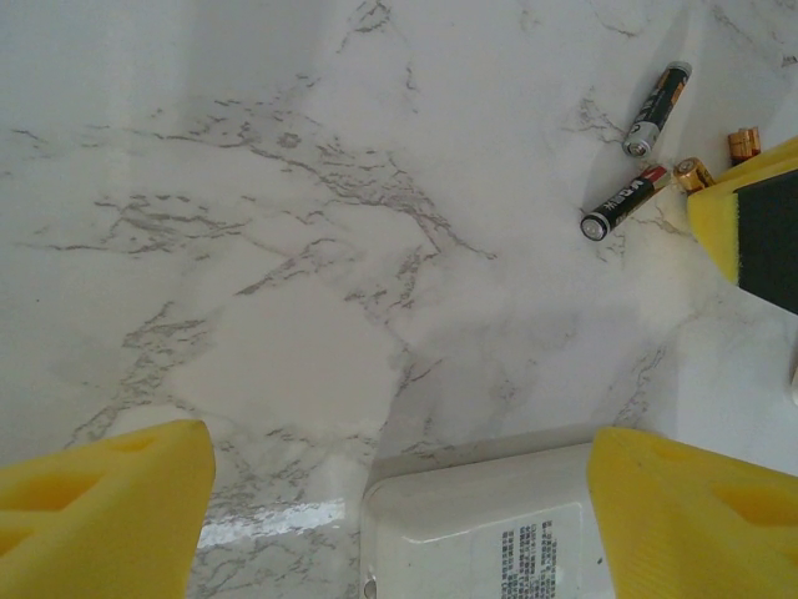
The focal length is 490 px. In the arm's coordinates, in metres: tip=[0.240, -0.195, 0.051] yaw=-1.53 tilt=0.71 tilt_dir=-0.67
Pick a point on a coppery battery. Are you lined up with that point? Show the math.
Coppery battery: at (743, 142)
Spot straight below the gripper: (327, 406)
Error right in the picture ~ 0.184 m
Error up in the picture ~ 0.098 m
Picture right, in the arm's axes = (cos(yaw), sin(yaw)) = (cos(-1.53), sin(-1.53)) = (0.041, -0.999)
Picture up, in the arm's axes = (-sin(yaw), cos(yaw)) = (0.999, 0.041)
Move = error right * picture right + error up * picture up = 0.184 * (0.041, -0.999) + 0.098 * (0.999, 0.041) = (0.105, -0.180) m
Target = tip + move = (0.240, -0.195) + (0.105, -0.180) = (0.345, -0.375) m
Distance to move = sqrt(0.105**2 + (-0.180)**2) = 0.208 m
Lined up (within 0.02 m)? 0.208 >= 0.02, so no
